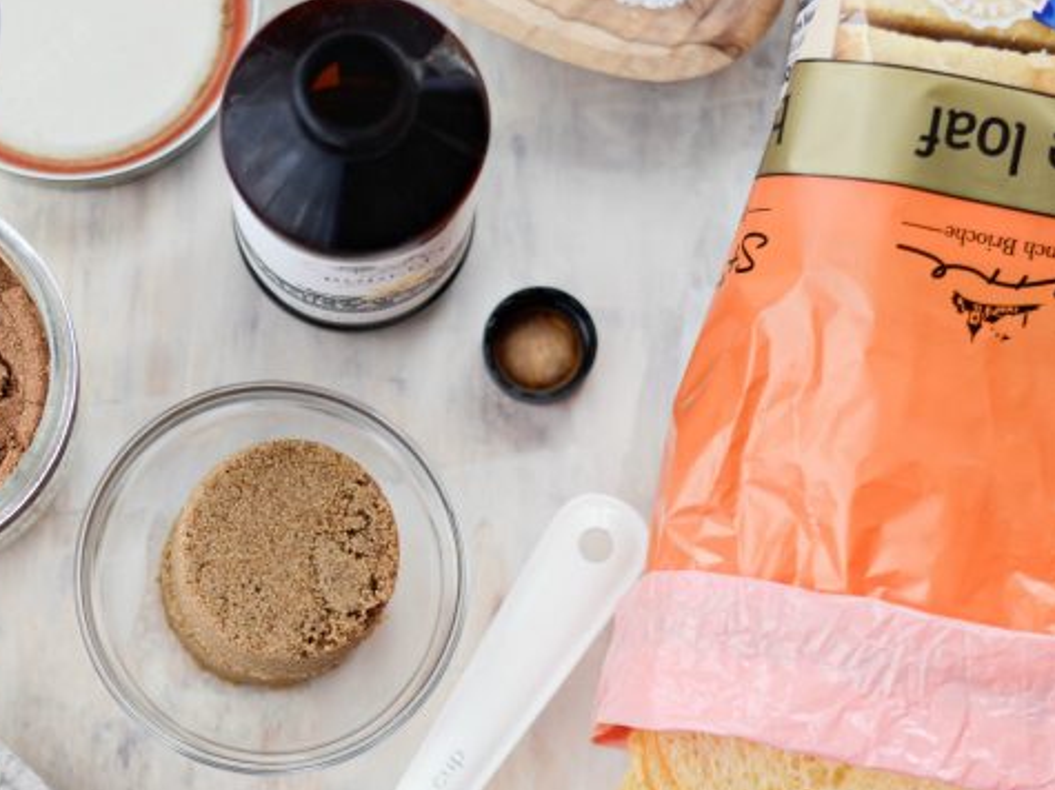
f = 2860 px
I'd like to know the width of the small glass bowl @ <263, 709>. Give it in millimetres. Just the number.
94
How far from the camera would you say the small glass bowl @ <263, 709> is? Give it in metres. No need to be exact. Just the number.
0.70
